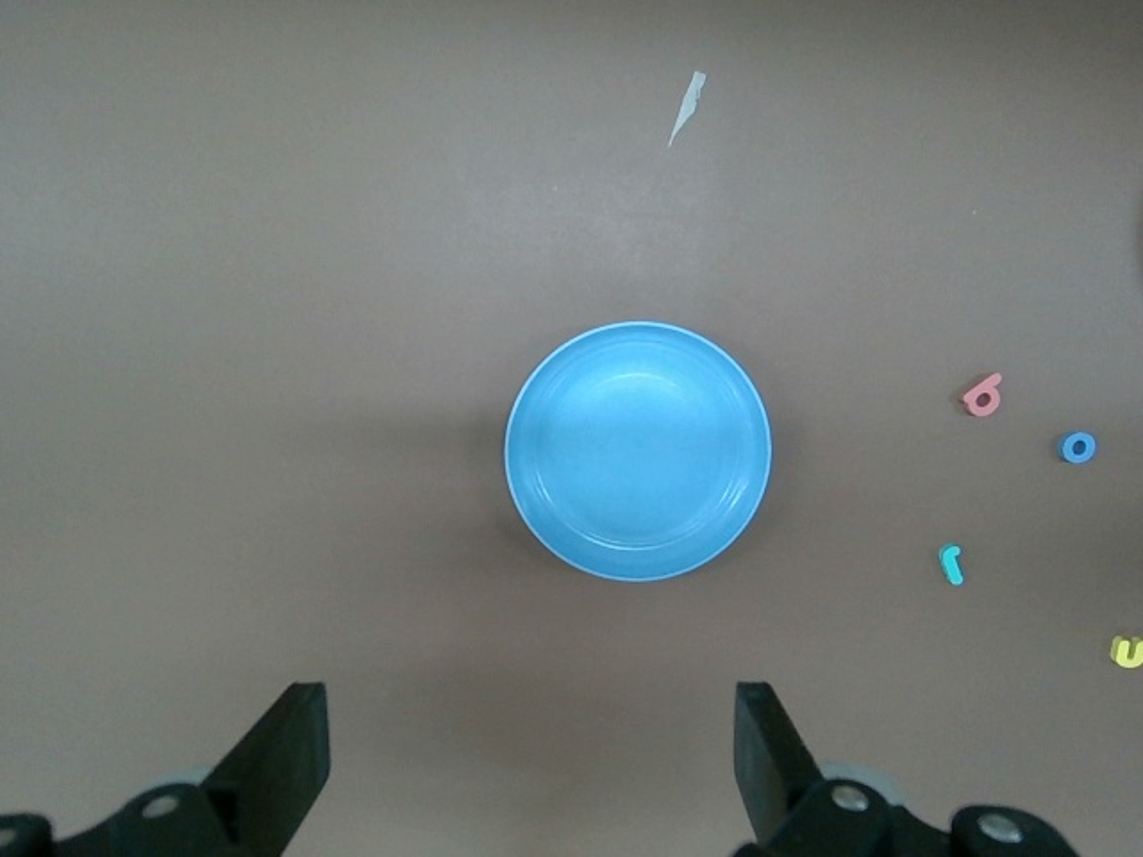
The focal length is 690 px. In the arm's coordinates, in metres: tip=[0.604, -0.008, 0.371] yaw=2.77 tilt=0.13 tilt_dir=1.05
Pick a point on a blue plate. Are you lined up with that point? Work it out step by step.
Blue plate: at (636, 441)
Spot straight below the gripper: (572, 415)
Offset right in the image: about 0.049 m
Offset up in the image: about -0.021 m
Image right, in the arm's axes = (cos(yaw), sin(yaw)) = (cos(2.77), sin(2.77)) = (-0.932, 0.363)
Image up, in the arm's axes = (-sin(yaw), cos(yaw)) = (-0.363, -0.932)
Move = offset right * image right + offset up * image up = 0.049 * (-0.932, 0.363) + (-0.021) * (-0.363, -0.932) = (-0.038, 0.037) m
Goal = tip + move = (0.604, -0.008) + (-0.038, 0.037) = (0.566, 0.029) m
Length of the move = sqrt((-0.038)^2 + 0.037^2) = 0.053 m
Lined up (within 0.02 m)? 0.053 >= 0.02, so no
